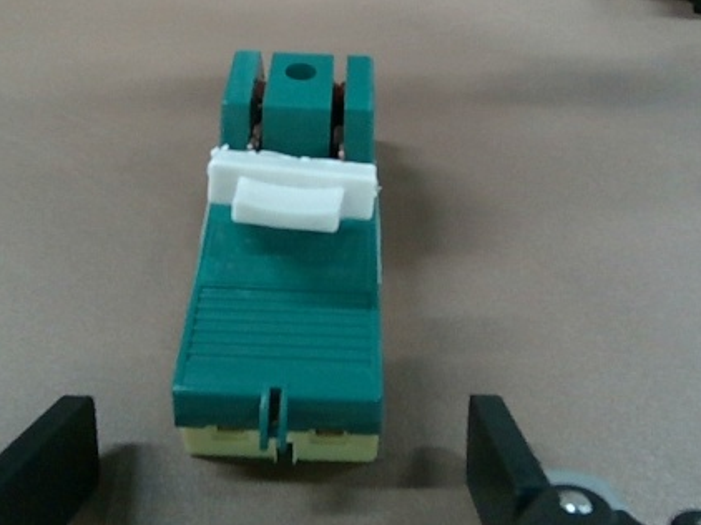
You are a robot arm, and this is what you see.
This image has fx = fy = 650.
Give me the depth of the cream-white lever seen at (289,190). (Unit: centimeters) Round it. 14 centimeters
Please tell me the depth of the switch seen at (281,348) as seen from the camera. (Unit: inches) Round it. 5 inches
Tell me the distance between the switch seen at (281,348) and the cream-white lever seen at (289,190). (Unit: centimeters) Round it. 3 centimeters
